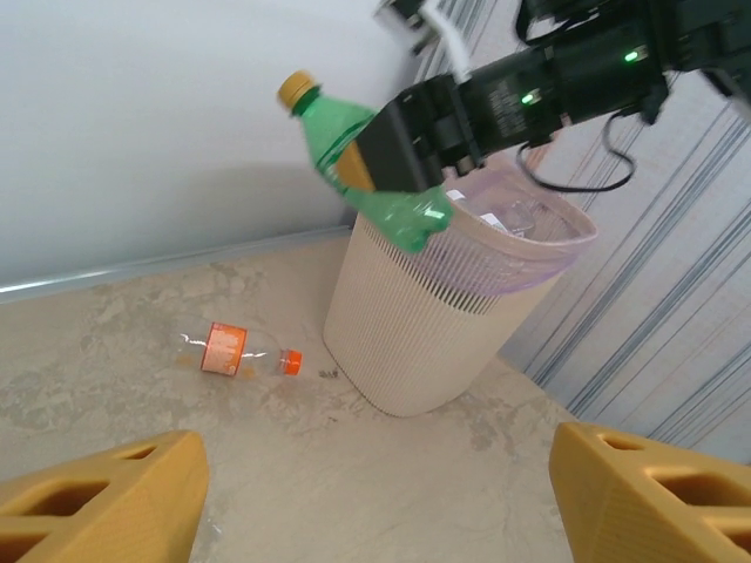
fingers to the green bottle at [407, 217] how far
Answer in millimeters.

262 millimetres

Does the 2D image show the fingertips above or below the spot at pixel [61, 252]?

below

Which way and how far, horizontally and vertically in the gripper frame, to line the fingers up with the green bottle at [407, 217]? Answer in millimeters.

right: 25 millimetres, down: 37 millimetres

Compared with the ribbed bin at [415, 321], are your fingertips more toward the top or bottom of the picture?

bottom

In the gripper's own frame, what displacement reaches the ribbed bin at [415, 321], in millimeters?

right: 47 millimetres, down: 197 millimetres, forward: 371 millimetres

